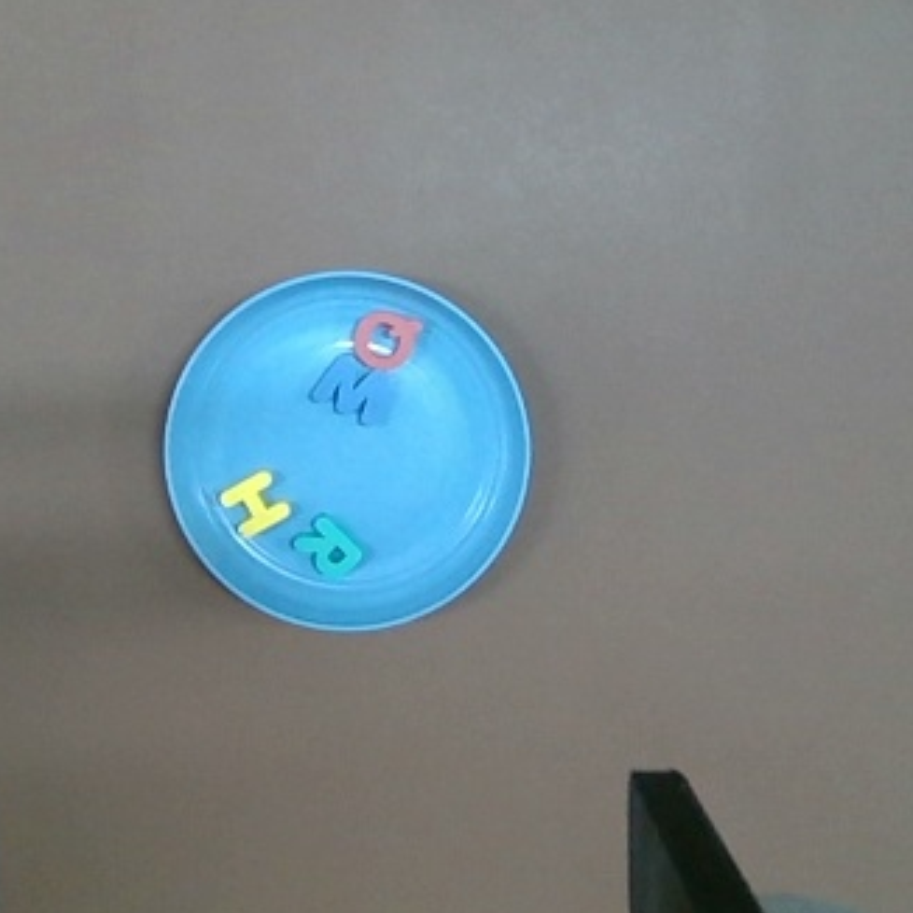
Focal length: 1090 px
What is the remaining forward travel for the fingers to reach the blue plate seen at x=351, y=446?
444 millimeters from the fingertips.
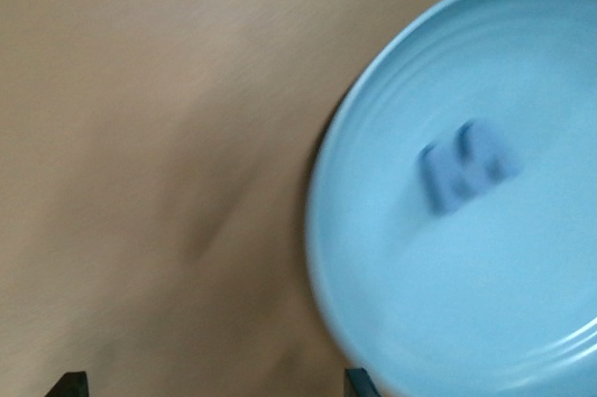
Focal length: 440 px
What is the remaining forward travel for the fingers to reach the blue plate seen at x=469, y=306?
48 millimeters from the fingertips.
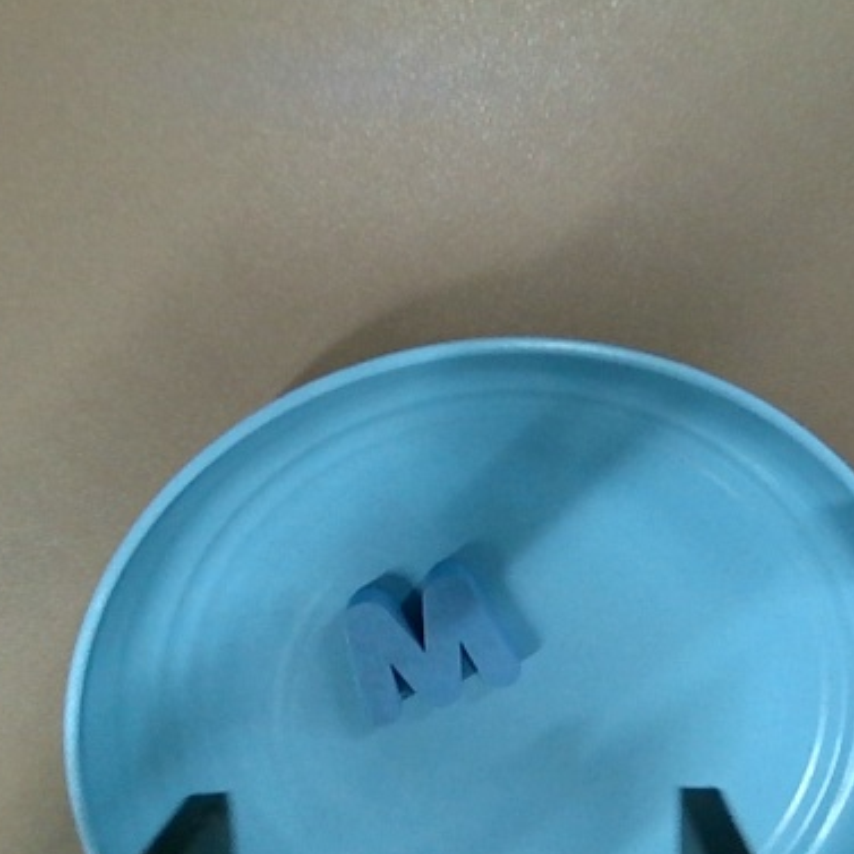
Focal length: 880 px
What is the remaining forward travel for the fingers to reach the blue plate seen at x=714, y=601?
49 millimeters from the fingertips.
